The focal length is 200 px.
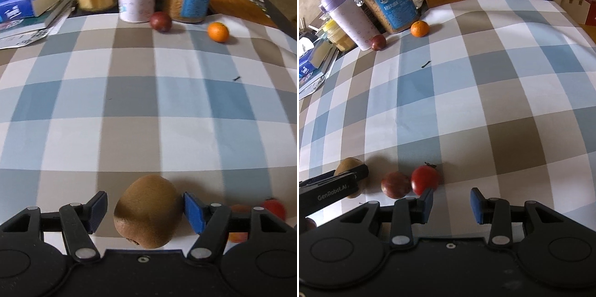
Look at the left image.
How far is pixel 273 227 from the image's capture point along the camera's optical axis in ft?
0.246

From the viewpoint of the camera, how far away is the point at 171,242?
0.167 metres

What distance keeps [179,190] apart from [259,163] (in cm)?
10.5

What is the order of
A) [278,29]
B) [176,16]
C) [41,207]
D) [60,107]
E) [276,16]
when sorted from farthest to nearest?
[276,16] → [278,29] → [176,16] → [60,107] → [41,207]

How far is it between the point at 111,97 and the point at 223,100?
0.471ft

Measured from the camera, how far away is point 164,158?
0.663 feet

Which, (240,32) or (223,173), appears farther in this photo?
(240,32)

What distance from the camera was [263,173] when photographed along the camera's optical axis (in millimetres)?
199

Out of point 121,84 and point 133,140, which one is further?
point 121,84

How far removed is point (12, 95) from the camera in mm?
231

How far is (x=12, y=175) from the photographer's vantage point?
184mm

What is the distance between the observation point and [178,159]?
202mm

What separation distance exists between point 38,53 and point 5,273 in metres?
0.340

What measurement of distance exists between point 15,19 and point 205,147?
1.573 feet

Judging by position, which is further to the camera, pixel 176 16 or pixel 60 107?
pixel 176 16

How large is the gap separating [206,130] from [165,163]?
2.52 inches

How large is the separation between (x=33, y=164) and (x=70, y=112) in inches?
3.01

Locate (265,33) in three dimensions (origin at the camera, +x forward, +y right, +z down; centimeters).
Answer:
(31.6, 25.6, -25.1)

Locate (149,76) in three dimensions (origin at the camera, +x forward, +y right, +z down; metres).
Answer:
(0.249, 0.002, -0.096)

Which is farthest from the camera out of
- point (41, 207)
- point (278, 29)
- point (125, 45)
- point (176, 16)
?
point (278, 29)

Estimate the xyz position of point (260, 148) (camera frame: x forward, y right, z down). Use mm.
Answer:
(213, 137, 0)

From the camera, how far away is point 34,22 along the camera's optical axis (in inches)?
11.40

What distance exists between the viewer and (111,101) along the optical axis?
0.229 meters
